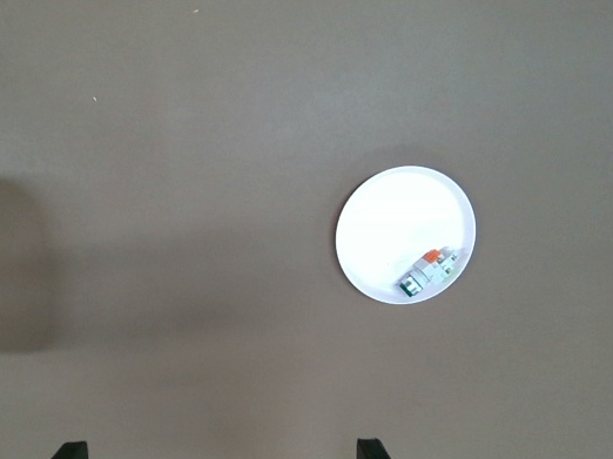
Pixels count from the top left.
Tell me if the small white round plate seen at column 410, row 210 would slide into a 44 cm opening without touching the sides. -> yes
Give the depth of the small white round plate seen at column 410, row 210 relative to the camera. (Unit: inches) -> 23.9 in
